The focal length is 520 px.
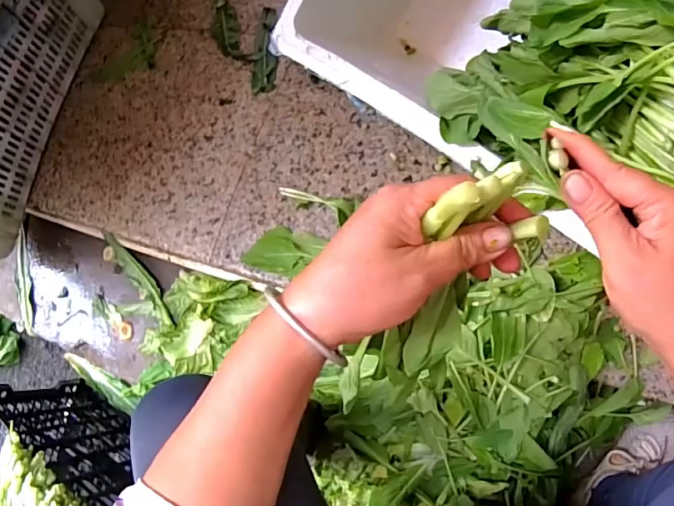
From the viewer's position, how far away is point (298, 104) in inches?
28.85

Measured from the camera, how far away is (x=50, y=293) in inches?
37.51

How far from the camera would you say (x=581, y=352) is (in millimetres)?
550

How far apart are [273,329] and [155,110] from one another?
669mm

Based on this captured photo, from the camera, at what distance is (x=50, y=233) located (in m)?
0.98

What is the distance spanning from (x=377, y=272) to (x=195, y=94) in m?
0.65

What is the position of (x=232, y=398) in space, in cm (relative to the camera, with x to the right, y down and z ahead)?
(-5.7, 7.4, 25.9)

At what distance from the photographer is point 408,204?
25.3 cm

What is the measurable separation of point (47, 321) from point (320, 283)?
0.91 metres

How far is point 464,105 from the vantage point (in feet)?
1.48

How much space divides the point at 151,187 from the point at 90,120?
8.68 inches

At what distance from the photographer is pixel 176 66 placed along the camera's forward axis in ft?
2.65

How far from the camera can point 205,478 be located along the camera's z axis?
25.3 centimetres

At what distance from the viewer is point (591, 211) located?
236mm

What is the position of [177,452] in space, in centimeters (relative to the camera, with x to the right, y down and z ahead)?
(-9.6, 10.7, 26.8)

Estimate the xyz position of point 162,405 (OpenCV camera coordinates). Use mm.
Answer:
(-133, 105, 352)
